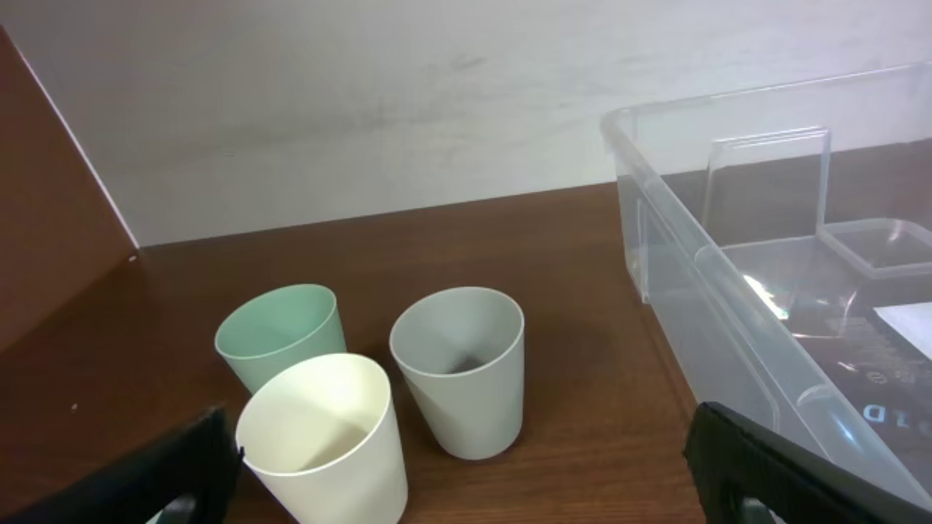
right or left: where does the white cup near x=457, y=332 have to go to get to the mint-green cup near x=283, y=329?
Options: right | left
left
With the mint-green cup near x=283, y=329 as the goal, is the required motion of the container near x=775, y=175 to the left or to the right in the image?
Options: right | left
left
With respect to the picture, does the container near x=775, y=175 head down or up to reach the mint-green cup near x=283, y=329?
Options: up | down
down
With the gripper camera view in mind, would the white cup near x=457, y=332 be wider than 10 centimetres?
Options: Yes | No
No
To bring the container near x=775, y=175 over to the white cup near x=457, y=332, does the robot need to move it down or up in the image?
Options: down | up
down
